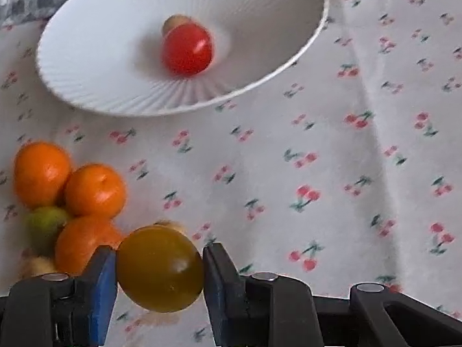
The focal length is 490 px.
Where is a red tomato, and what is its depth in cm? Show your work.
Position in the image: (187, 52)
Opposite edges: (187, 22), (187, 76)
Span in the image = 76 - 22 = 54 px
Actual span ≈ 3.8 cm
Depth = focal length × actual span / span in the image = 490 × 3.8 / 54 = 34.5 cm
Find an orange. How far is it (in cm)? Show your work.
Position in the image: (39, 163)
Opposite edges: (42, 142), (42, 205)
Span in the image = 205 - 142 = 63 px
Actual span ≈ 3.7 cm
Depth = focal length × actual span / span in the image = 490 × 3.7 / 63 = 28.8 cm
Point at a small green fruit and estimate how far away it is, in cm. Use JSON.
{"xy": [43, 222], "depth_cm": 26.3}
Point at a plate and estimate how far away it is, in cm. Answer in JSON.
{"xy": [263, 5], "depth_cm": 35.8}
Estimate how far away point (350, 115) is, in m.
0.29
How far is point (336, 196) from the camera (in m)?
0.25
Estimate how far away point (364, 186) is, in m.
0.25
